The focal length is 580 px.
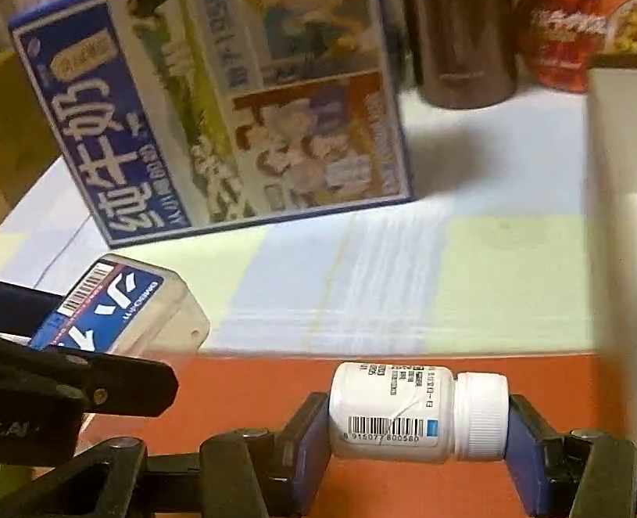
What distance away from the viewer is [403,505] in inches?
10.62

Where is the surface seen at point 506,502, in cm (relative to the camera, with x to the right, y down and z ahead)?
(8.8, 11.9, 25.6)

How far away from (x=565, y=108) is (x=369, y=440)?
0.493m

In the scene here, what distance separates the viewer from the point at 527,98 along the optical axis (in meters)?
0.554

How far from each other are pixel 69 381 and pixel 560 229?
35.3cm

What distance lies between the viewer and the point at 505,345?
33.0 cm

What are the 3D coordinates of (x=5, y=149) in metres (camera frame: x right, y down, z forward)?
(-0.703, -0.237, 1.152)

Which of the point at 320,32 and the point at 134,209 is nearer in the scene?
the point at 320,32

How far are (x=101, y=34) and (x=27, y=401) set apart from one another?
13.49 inches

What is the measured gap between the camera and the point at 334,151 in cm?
43.3

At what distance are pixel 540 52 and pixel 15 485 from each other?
0.595m

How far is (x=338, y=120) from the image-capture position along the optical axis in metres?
0.416

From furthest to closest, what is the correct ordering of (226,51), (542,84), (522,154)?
1. (542,84)
2. (522,154)
3. (226,51)

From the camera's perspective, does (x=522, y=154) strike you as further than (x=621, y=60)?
Yes

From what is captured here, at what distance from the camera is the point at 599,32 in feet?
1.619

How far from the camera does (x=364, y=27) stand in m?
0.370

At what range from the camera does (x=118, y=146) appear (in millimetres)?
440

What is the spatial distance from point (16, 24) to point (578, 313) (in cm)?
44.5

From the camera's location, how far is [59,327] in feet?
0.618

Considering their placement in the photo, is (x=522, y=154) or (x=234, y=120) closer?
(x=234, y=120)

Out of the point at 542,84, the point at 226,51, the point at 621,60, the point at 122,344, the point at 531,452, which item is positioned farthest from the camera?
the point at 542,84

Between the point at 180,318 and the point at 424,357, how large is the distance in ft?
0.614

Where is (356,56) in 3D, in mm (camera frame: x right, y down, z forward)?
(23, -137, 383)
